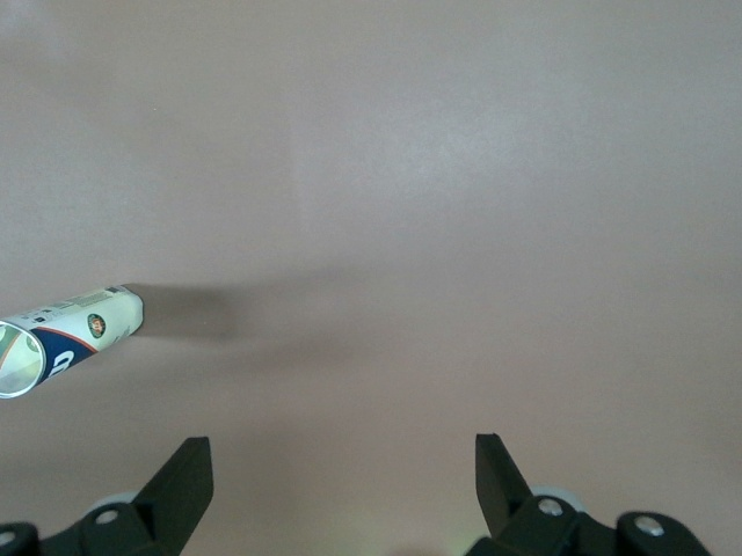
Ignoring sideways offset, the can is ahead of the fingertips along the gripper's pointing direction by twenty-six centimetres.
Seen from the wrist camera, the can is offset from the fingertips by thirty centimetres to the left.
